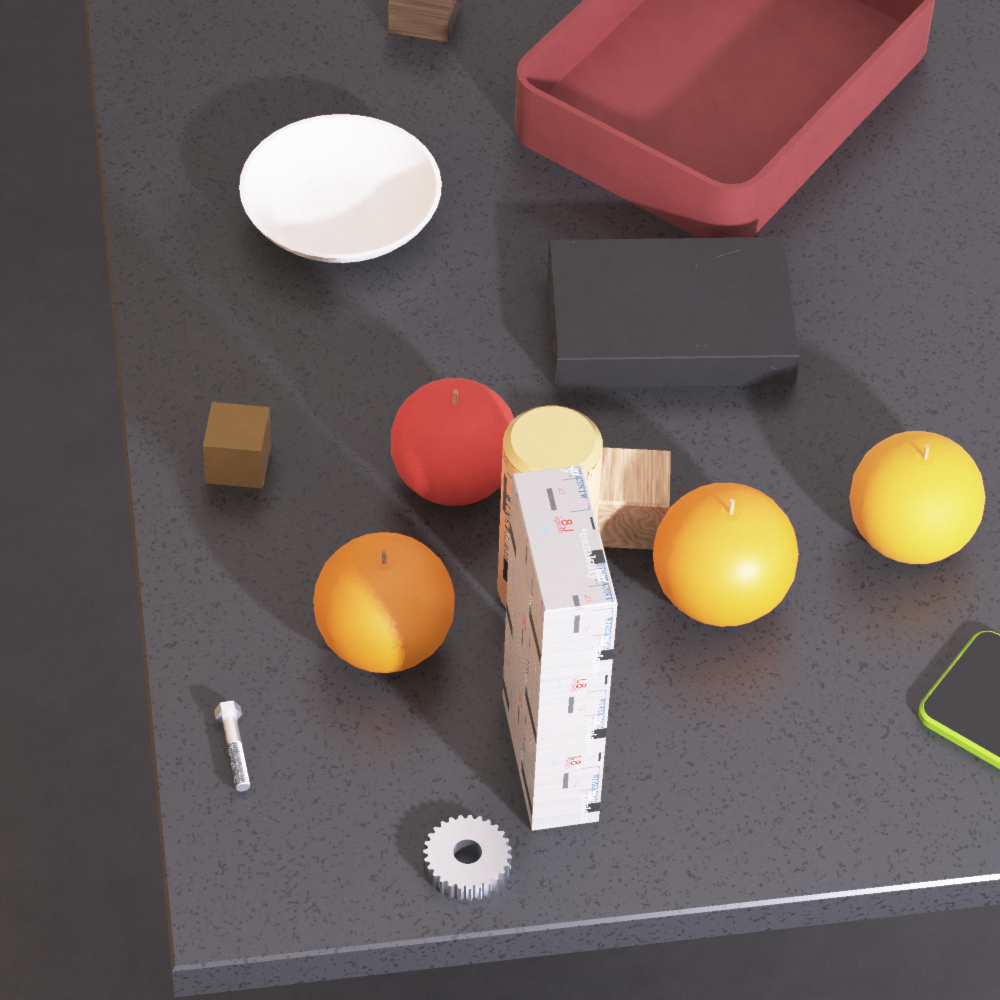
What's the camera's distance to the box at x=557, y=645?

1.56 metres

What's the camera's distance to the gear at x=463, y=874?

1.66 metres

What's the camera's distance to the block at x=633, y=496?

1.78 metres

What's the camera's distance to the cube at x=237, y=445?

1.81 metres

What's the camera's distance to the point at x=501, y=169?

2.00 metres

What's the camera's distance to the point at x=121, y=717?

2.88 metres

